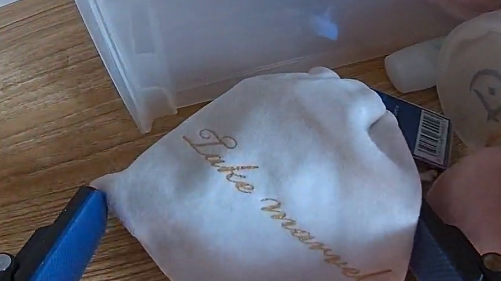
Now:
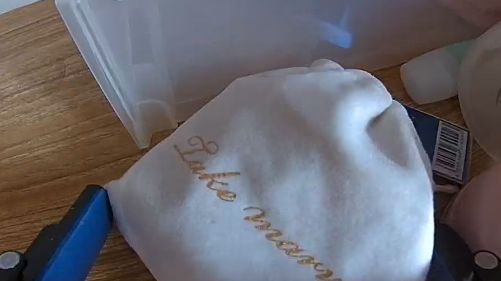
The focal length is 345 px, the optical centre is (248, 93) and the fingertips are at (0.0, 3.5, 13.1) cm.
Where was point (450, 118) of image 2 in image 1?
[431, 107]
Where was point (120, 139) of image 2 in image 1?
[123, 124]
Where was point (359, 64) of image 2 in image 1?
[348, 57]
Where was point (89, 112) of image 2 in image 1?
[93, 99]
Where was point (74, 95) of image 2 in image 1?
[77, 83]
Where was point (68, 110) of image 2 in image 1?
[71, 98]
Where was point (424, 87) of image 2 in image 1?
[407, 78]
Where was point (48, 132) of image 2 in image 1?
[52, 119]
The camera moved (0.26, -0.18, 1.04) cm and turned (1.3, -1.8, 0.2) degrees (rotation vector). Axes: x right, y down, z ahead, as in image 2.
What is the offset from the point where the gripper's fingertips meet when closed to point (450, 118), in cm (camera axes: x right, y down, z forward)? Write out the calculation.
In image 1: (431, 107)
Lens distortion: too large to triangulate
Depth ≈ 13.9 cm
Right of the camera ≈ 9.4 cm
Down from the camera ≈ 1.2 cm
Offset = (right, down, depth) − fingertips = (9.4, 1.2, 13.9) − (0.0, 3.5, 13.1) = (9.4, -2.3, 0.8) cm
Would the fingertips close on that exact spot? no
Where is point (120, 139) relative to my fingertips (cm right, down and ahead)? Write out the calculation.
In image 1: (123, 124)
Lens distortion: too large to triangulate
Depth ≈ 13.8 cm
Right of the camera ≈ -5.4 cm
Down from the camera ≈ 2.0 cm
Offset = (right, down, depth) − fingertips = (-5.4, 2.0, 13.8) − (0.0, 3.5, 13.1) = (-5.4, -1.5, 0.7) cm
Would the fingertips close on that exact spot? no
